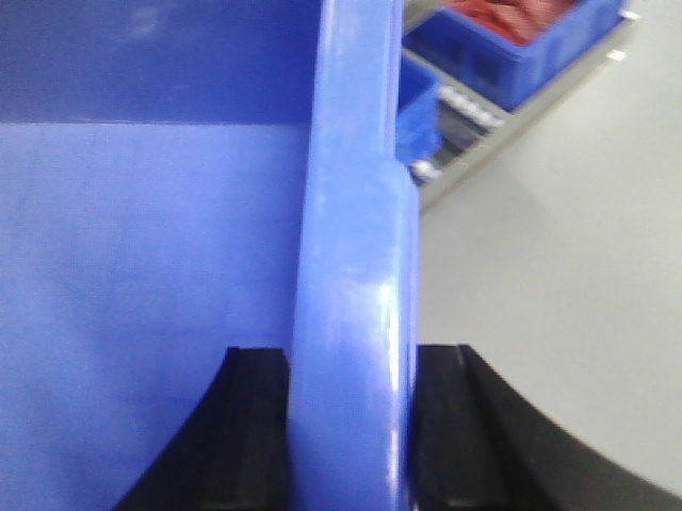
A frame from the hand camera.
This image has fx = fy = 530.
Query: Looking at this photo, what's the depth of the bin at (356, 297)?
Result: ~9.8 cm
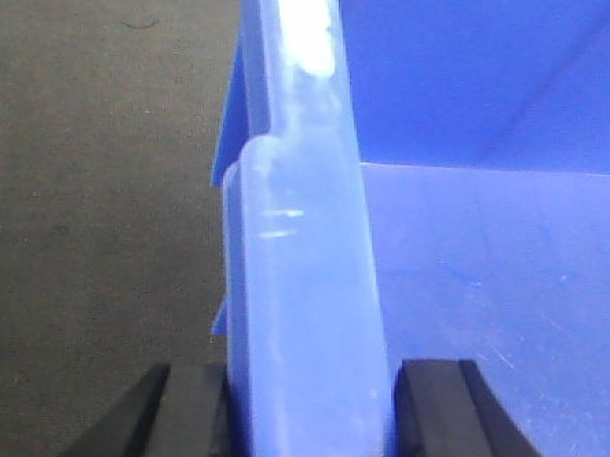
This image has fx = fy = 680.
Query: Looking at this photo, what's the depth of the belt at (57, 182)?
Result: ~52.8 cm
